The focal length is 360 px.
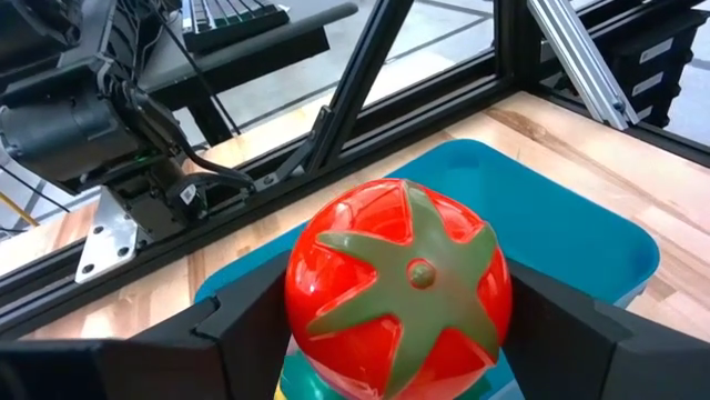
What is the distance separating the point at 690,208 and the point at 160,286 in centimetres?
45.9

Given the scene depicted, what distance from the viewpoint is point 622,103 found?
34.9 centimetres

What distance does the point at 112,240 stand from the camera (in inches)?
14.32

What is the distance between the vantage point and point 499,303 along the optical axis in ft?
0.26

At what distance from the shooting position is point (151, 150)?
0.911 ft

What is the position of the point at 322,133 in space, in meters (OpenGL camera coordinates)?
(-0.037, 0.071, -0.369)

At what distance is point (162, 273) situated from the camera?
364mm

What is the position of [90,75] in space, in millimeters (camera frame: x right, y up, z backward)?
(-177, 85, -235)

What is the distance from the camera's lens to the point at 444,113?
0.41m

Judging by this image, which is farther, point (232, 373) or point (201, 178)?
point (201, 178)

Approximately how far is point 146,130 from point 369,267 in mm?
256

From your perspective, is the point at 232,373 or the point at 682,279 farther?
the point at 682,279

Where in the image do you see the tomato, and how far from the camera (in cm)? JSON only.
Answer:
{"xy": [401, 286], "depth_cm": 7.4}

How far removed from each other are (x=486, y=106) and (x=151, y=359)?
17.85 inches

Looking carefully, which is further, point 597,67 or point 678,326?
point 597,67

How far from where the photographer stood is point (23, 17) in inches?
7.96

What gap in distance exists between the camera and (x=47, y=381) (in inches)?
1.39

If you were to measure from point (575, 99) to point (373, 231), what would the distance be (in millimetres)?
419
